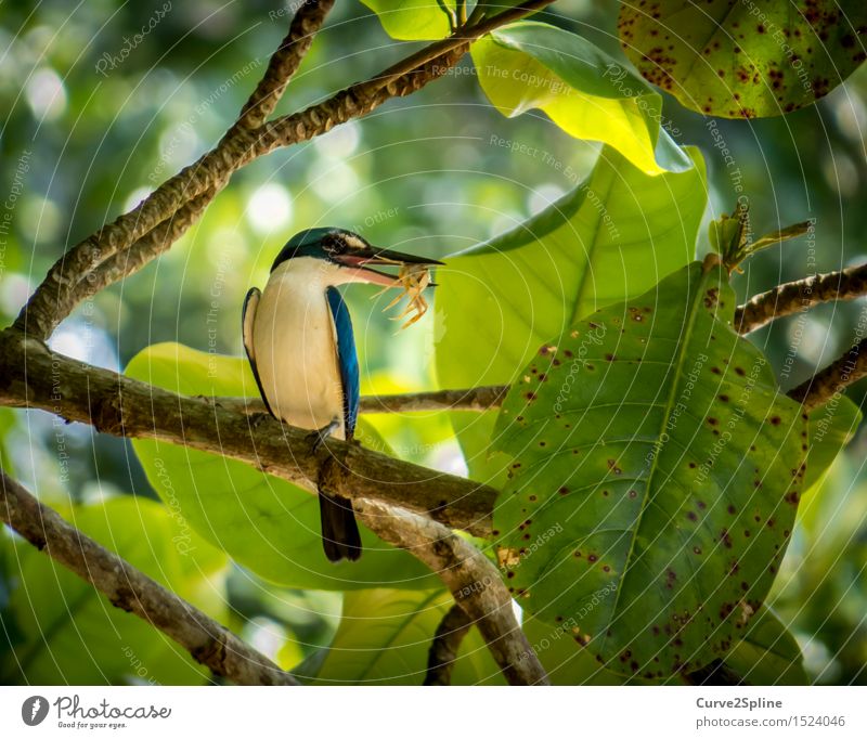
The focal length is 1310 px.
Width-wise, the green leaf at column 650, row 478 comes in at 0.169 m.
The depth at the tree branch at column 396, row 402 is 0.858 m.
Of the bird and the green leaf at column 650, row 478, the more remote from the camera is the bird.
The true width of the diagonal branch at column 463, row 584 is 0.029 m.
